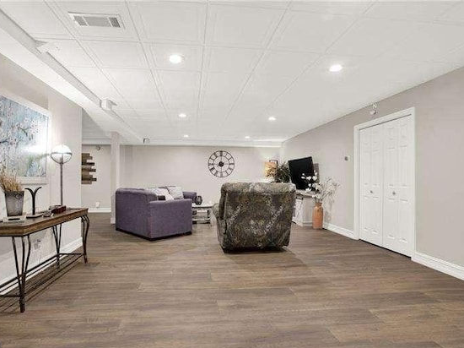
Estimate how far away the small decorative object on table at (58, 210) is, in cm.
291.2
